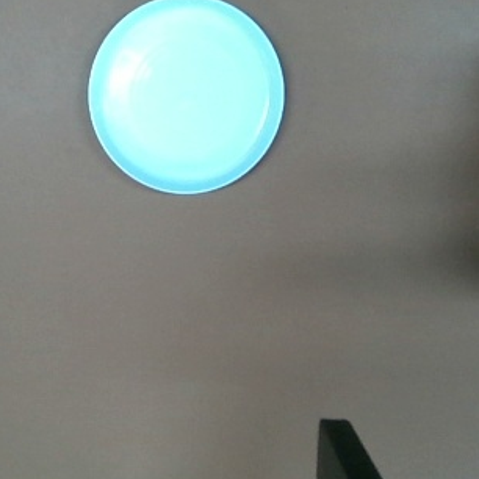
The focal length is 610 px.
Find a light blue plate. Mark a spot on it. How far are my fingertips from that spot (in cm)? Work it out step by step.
Where the fingertips would meet: at (139, 453), depth ≈ 16.4 cm
Light blue plate: at (188, 75), depth ≈ 58.3 cm
Forward = object depth - fingertip depth = 58.3 - 16.4 = 41.9 cm
Right of the fingertips ≈ 2.1 cm
Down from the fingertips ≈ -20.5 cm
Total distance = √(forward² + right² + down²) = √(41.9² + 2.1² + (-20.5)²) = 46.7 cm
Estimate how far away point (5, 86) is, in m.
0.601
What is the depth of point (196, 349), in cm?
64.1
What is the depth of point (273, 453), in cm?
65.9
